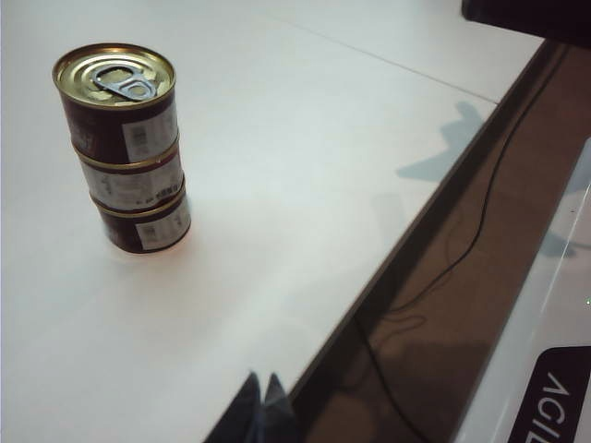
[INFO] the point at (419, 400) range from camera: 98 centimetres
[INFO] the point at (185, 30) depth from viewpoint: 47 centimetres
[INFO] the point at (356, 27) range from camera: 51 centimetres
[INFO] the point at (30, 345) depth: 22 centimetres
